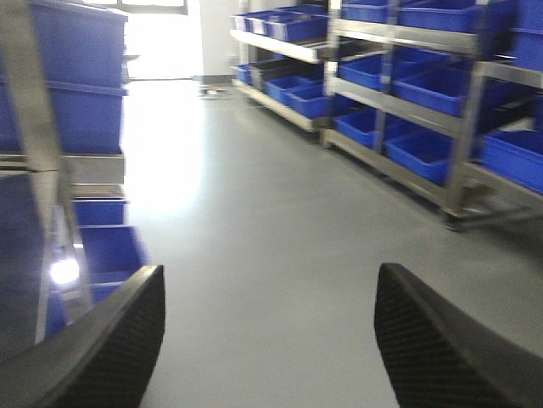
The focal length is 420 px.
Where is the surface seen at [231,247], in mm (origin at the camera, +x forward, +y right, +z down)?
(2000, -192, 275)

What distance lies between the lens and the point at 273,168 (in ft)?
9.51

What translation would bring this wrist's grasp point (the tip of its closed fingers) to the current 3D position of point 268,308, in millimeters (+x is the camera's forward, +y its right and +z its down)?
(1520, -13, 429)

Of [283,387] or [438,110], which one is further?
[438,110]

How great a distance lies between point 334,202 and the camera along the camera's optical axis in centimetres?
243.8

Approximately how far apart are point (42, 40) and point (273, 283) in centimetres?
126.2

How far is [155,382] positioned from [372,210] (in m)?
1.50

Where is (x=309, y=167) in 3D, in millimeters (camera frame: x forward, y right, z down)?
(2894, 258, -152)

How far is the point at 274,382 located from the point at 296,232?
35.68 inches

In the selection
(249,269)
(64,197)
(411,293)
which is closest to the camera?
(411,293)

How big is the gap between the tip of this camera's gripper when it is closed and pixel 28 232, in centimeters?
66.9

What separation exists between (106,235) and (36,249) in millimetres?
970

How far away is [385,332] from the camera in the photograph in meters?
0.11

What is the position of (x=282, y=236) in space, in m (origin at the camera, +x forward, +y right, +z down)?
(2.106, 0.052, 0.234)

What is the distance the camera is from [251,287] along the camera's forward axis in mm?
1740

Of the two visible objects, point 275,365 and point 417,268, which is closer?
point 275,365

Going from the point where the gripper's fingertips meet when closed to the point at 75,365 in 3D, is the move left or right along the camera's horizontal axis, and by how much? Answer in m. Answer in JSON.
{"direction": "left", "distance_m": 0.033}

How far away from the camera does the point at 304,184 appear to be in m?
2.66

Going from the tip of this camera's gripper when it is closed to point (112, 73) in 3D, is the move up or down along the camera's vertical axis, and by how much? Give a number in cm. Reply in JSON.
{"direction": "up", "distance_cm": 29.2}

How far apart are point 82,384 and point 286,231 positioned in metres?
2.09

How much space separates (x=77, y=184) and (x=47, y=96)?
0.20 meters

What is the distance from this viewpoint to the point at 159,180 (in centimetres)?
264.2

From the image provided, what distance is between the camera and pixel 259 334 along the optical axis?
152.1 cm

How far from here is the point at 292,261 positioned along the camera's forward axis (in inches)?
75.70

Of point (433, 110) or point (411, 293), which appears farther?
point (433, 110)

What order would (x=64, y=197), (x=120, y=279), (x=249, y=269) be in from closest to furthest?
(x=64, y=197) → (x=120, y=279) → (x=249, y=269)

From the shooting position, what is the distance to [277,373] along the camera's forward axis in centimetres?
137.3
